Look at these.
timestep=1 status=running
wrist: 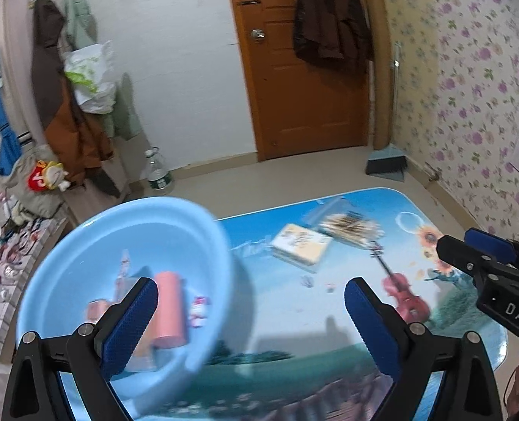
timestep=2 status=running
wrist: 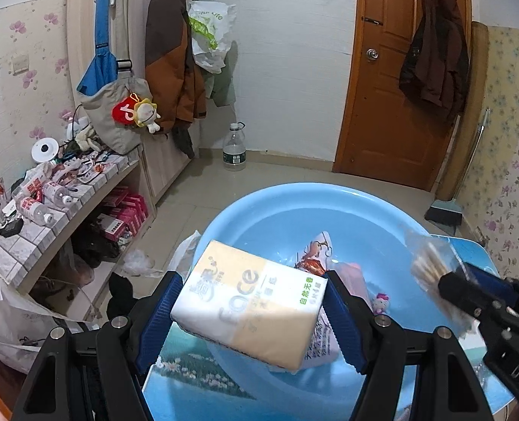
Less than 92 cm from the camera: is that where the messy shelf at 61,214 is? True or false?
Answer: true
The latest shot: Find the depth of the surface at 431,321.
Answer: 15.8 cm
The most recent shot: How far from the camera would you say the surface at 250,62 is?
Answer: 126.4 cm
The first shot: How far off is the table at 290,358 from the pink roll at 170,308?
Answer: 13.0 cm
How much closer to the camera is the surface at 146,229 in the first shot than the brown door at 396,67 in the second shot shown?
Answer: 82.7 cm
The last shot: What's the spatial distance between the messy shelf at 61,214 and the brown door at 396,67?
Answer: 183.7 cm
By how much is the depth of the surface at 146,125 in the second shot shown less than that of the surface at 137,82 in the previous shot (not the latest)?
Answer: 41.6 cm
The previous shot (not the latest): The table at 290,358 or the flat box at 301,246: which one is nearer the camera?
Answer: the table
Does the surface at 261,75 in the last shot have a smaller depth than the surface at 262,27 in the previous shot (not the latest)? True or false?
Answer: false
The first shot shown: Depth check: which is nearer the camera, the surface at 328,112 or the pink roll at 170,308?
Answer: the pink roll at 170,308
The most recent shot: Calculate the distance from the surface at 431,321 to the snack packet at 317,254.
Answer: 14.8 cm
